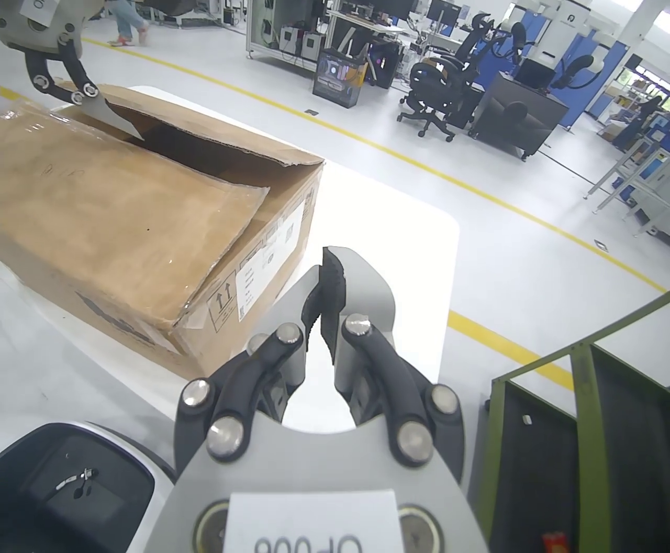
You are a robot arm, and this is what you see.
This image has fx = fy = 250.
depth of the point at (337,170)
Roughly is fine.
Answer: 60 cm.
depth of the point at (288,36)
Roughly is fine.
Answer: 286 cm.
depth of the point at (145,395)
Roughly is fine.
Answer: 26 cm.
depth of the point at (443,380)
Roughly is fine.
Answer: 102 cm.
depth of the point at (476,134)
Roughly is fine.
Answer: 295 cm.
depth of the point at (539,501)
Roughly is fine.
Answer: 68 cm.
